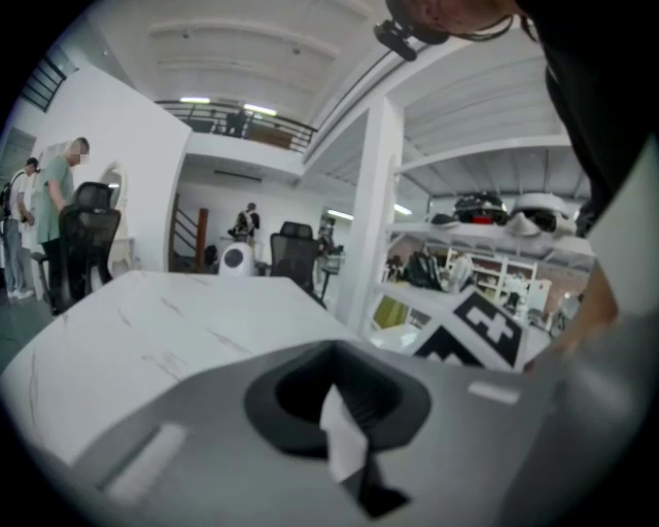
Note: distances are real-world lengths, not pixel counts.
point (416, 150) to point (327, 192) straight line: 293 centimeters
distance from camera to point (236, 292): 46 centimeters
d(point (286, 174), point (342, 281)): 289 centimeters
